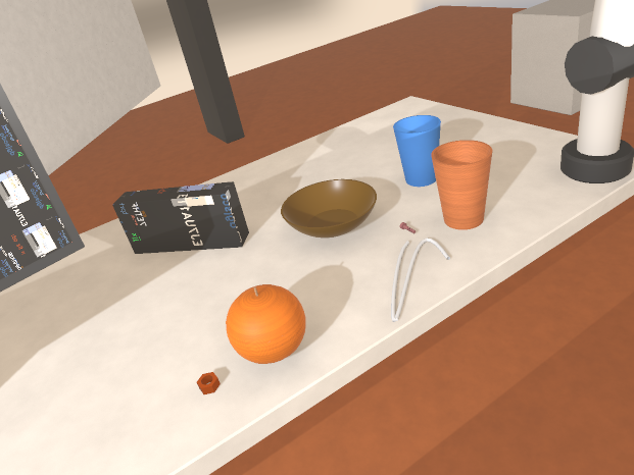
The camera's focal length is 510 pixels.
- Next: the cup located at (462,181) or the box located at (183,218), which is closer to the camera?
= cup
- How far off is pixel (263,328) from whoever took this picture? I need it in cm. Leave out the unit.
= 49.0
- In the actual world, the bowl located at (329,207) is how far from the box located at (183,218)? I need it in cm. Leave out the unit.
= 21.7
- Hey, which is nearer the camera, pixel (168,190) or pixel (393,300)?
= pixel (393,300)
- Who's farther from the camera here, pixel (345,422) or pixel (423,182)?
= pixel (345,422)
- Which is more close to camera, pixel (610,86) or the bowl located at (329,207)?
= pixel (610,86)
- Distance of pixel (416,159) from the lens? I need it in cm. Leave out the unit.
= 76.3
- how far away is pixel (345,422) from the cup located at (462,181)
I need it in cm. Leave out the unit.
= 102.8
